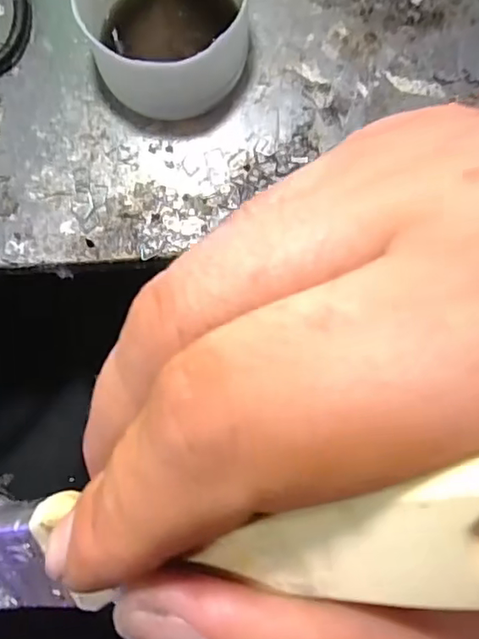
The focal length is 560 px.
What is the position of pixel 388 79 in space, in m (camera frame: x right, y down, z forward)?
(0.088, -0.143, 0.353)

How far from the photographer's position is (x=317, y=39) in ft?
1.17

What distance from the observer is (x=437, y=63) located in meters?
0.35

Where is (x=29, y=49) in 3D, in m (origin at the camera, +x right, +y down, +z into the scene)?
(-0.133, -0.167, 0.353)

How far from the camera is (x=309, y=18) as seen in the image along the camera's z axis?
359mm

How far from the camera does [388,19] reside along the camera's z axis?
358mm

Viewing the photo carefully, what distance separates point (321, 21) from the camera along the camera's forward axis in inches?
14.14

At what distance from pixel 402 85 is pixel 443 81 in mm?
25

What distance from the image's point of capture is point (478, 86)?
0.35 meters

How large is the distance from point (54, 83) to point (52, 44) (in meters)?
0.03

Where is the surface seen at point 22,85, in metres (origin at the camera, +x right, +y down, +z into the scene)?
(-0.137, -0.144, 0.350)

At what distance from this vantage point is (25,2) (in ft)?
1.14

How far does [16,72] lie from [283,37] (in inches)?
6.58

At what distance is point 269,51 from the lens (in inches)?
14.00

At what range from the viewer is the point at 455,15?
14.08 inches
